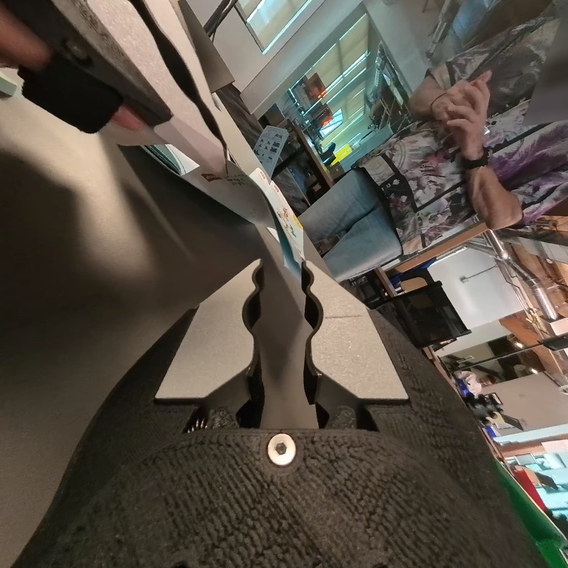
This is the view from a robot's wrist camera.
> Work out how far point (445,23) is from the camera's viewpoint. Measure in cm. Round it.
307
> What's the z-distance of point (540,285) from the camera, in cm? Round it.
441
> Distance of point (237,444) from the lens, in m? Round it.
0.05
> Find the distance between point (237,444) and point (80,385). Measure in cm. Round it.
9
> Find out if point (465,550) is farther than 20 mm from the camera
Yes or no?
yes
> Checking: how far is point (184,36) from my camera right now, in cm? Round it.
13
